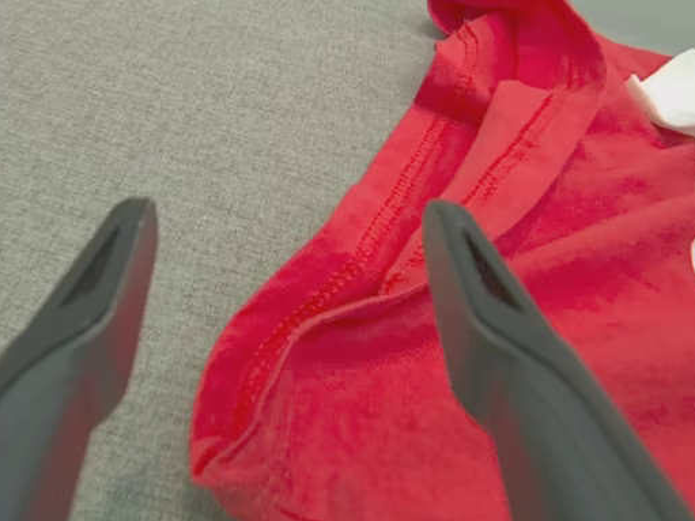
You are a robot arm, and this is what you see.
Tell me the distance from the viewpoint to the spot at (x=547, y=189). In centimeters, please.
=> The spot at (x=547, y=189) sits about 23.2 centimeters away.
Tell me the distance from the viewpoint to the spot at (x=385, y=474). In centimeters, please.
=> The spot at (x=385, y=474) sits about 16.3 centimeters away.
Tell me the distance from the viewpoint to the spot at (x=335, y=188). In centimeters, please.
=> The spot at (x=335, y=188) sits about 22.1 centimeters away.
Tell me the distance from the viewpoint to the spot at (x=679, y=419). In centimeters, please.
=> The spot at (x=679, y=419) sits about 19.3 centimeters away.
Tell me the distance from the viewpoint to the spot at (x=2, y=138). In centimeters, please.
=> The spot at (x=2, y=138) sits about 19.4 centimeters away.
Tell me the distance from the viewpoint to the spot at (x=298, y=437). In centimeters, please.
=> The spot at (x=298, y=437) sits about 16.0 centimeters away.
